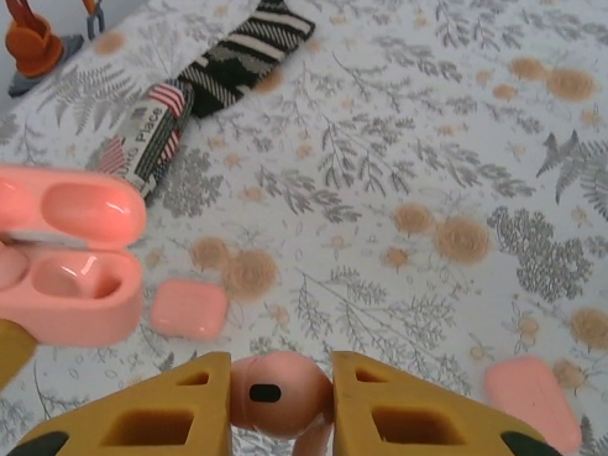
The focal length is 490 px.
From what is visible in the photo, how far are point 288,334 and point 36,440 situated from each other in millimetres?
320

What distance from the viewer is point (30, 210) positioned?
13.4 cm

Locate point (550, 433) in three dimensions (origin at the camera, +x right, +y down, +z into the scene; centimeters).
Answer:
(14.8, 12.3, 30.6)

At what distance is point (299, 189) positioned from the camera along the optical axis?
437 millimetres

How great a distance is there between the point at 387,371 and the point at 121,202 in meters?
0.09

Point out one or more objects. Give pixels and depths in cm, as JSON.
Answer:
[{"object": "case", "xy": [37, 283], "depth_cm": 13.1}]

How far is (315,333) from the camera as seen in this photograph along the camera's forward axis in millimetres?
374

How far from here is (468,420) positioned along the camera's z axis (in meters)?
0.07

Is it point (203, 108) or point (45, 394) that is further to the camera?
point (203, 108)

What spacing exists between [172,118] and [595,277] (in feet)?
1.25

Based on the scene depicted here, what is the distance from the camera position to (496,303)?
368 mm

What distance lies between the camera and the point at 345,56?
507 mm

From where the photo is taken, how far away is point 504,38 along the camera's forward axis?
490 millimetres

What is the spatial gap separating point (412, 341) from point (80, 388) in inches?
10.08

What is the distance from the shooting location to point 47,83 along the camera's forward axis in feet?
1.82

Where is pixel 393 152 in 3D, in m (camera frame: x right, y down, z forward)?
(0.081, -0.069, 0.443)

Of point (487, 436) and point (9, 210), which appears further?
point (9, 210)

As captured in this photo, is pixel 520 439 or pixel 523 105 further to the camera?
pixel 523 105
